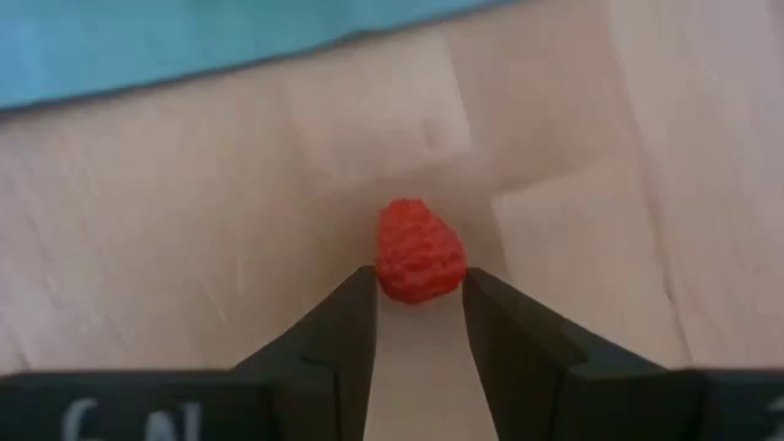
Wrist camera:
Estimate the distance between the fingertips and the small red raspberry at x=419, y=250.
roughly 11 millimetres
